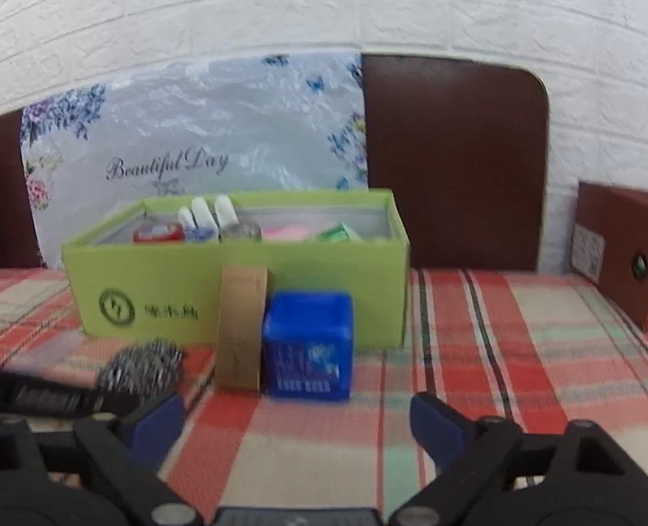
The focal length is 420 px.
Tell me if the point at 88,250 is farther away than the point at 190,74.
no
Tell me if the point at 271,180 is farther away than the point at 146,380.
yes
Tell me if the point at 643,288 is farther away than the point at 380,143.
no
Compute the depth of the point at 356,179 in camera coordinates. (in millimetres)
around 457 mm
Calculate the distance from the point at 643,288 to the point at 190,74. (in millimetres)
around 528 mm
